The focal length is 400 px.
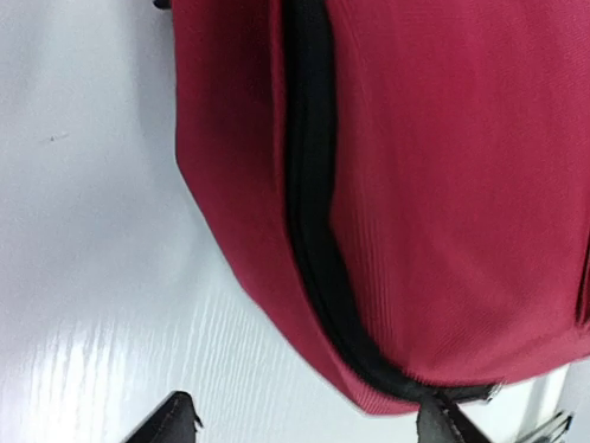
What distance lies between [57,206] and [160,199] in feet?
0.134

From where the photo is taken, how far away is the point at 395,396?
98mm

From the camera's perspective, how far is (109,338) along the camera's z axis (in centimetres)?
14.3

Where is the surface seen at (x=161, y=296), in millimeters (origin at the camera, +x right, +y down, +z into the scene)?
(-54, 31, 156)

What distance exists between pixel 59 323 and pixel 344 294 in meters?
0.111

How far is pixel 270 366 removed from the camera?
0.624 ft

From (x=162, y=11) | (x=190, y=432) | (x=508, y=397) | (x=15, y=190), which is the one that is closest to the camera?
(x=190, y=432)

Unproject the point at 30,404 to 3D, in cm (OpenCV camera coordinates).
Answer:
(-10.4, 7.2, 12.4)

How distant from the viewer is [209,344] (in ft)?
0.557

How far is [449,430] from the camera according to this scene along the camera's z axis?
0.072 m

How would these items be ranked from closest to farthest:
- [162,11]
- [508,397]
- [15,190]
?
1. [15,190]
2. [162,11]
3. [508,397]

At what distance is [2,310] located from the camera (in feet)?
0.388

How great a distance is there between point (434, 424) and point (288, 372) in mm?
124

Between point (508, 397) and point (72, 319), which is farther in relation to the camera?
point (508, 397)

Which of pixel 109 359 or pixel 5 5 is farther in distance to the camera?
pixel 109 359

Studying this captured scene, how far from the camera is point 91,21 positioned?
0.127m

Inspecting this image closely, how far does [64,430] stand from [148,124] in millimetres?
129

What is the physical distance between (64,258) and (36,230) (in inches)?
0.59

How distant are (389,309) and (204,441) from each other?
134 mm

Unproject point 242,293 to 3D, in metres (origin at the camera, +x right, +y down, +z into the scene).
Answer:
(-0.024, 0.032, 0.178)

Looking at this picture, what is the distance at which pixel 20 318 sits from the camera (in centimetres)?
12.2

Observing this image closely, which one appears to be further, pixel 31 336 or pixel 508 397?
pixel 508 397

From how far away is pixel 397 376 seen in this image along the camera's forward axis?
9.6 cm
